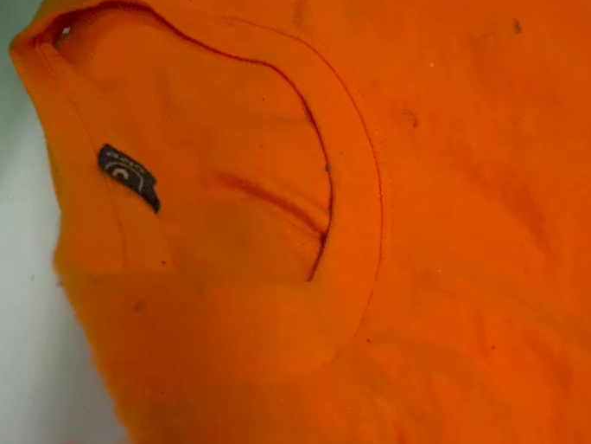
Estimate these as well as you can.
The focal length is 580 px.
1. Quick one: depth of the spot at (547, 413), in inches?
6.3 in
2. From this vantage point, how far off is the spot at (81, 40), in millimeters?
230 mm
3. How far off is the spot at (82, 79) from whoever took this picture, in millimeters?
222 mm
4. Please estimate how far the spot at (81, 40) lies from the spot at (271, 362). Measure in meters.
0.141 m
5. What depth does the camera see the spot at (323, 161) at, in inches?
7.7 in
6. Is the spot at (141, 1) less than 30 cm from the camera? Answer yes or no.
Yes
